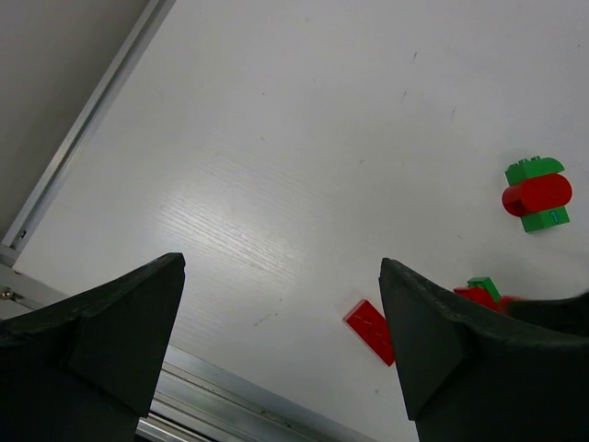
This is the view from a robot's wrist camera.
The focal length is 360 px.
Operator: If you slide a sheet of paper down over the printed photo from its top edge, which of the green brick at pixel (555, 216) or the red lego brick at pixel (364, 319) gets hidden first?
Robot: the green brick
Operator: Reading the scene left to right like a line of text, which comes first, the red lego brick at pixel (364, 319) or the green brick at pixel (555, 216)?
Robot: the red lego brick
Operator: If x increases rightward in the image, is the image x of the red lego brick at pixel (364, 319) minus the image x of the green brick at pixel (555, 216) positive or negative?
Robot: negative
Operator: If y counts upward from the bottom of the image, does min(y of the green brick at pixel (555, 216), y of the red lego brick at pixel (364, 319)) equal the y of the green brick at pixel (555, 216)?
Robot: no
